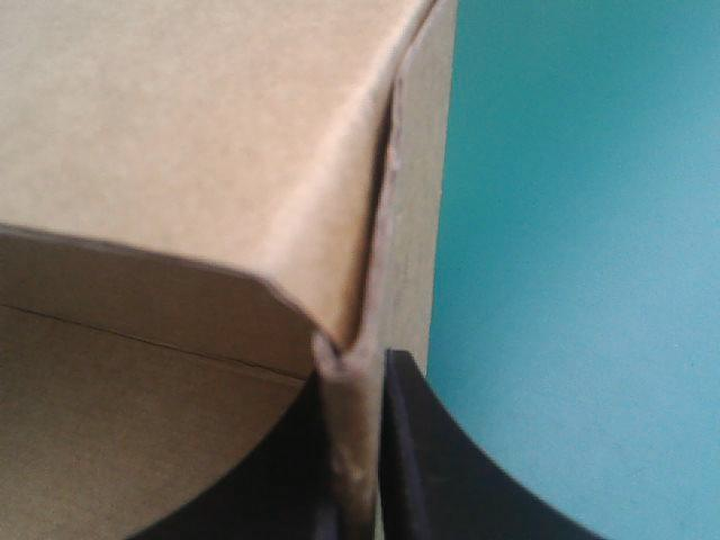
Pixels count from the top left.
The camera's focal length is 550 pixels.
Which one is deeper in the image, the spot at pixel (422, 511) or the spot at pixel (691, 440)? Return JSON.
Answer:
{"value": "spot at pixel (691, 440)"}
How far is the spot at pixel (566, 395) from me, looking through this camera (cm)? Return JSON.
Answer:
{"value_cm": 23.2}
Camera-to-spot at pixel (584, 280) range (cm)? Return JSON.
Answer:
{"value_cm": 25.4}
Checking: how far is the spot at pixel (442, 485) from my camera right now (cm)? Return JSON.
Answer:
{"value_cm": 7.1}
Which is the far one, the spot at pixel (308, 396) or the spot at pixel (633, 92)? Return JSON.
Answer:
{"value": "spot at pixel (633, 92)"}
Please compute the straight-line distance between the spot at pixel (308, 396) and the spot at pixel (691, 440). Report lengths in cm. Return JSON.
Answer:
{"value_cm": 18.7}
